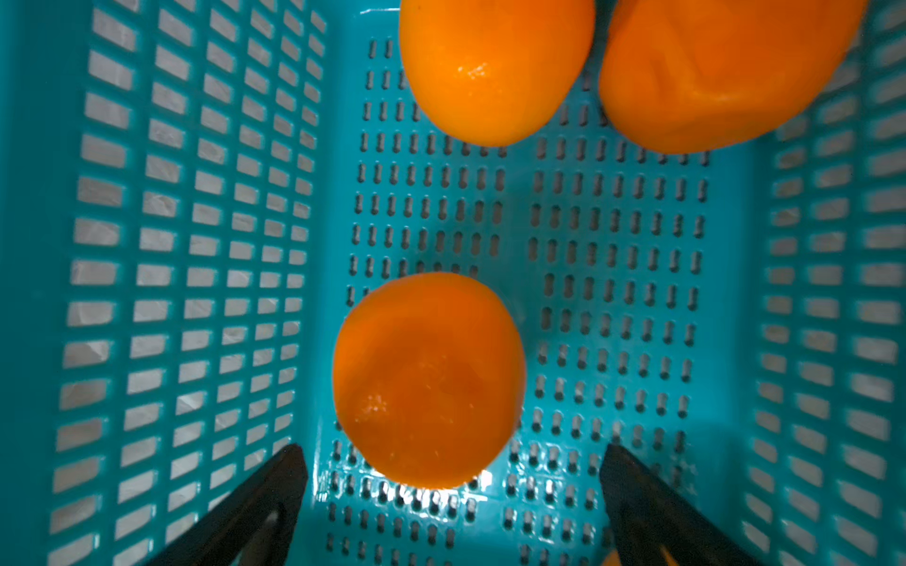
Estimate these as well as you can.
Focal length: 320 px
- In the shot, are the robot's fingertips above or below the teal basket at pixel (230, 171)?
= below
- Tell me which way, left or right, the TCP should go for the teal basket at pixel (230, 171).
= left
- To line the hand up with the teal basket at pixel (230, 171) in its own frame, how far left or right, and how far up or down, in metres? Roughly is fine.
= left by 0.09, then up by 0.07
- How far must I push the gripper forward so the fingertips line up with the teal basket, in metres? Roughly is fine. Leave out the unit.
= 0.06
